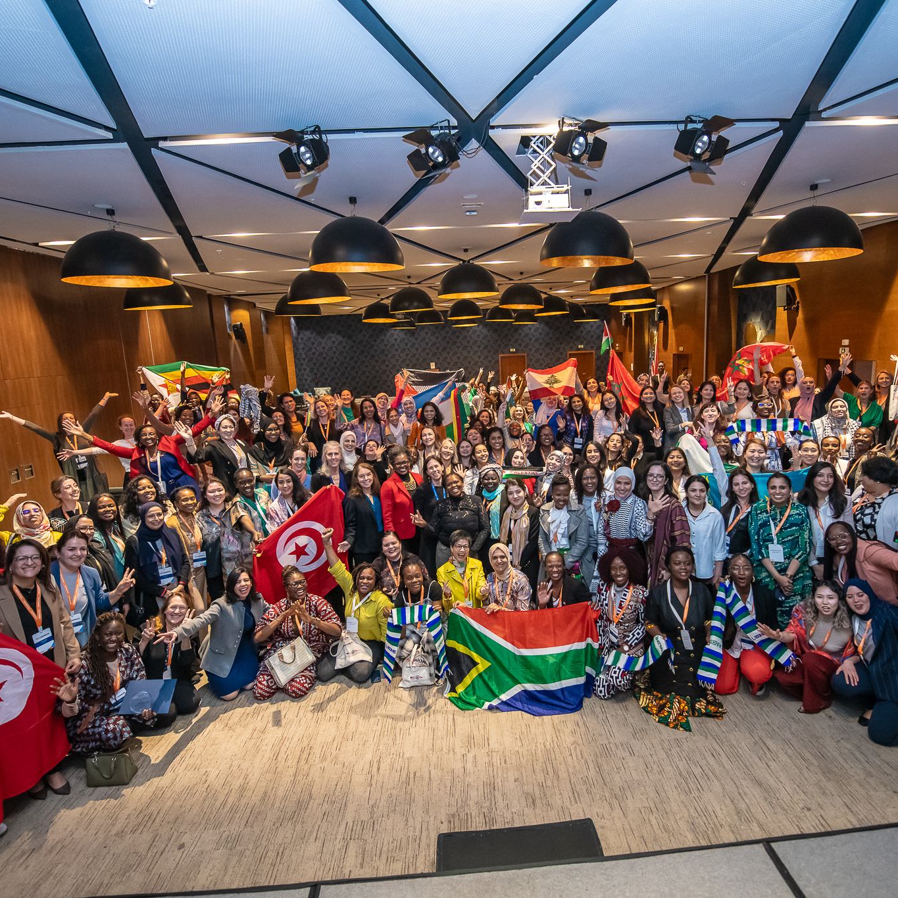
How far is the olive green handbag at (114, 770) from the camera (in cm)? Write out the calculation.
Opposite edges: (85, 768), (137, 768)
Physical size: about 30.9 cm
Size in pixels = 137 - 85 = 52 px
Focal length: about 610 px
Distance from the camera = focal length * physical size / size in pixels = 610 * 30.9 / 52 = 362.5 cm
